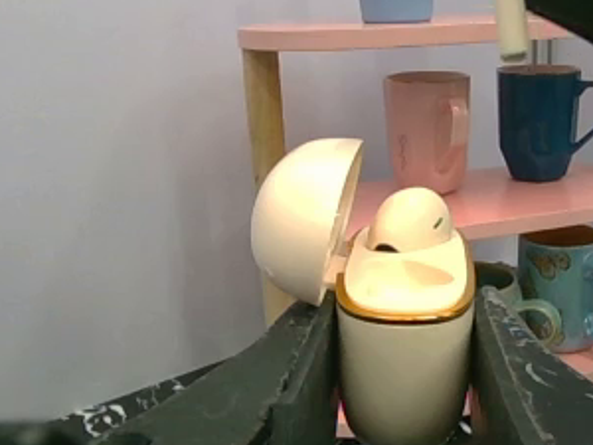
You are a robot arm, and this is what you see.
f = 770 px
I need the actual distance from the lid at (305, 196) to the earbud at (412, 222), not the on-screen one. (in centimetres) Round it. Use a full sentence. As the crow flies, the lid at (305, 196) to the earbud at (412, 222) is 2 centimetres.
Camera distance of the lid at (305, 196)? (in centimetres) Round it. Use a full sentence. In camera coordinates, the lid at (305, 196) has a depth of 13 centimetres.
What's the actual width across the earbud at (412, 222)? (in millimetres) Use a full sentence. The estimated width of the earbud at (412, 222) is 13 millimetres.
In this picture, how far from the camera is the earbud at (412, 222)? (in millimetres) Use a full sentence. In camera coordinates, the earbud at (412, 222) has a depth of 126 millimetres.
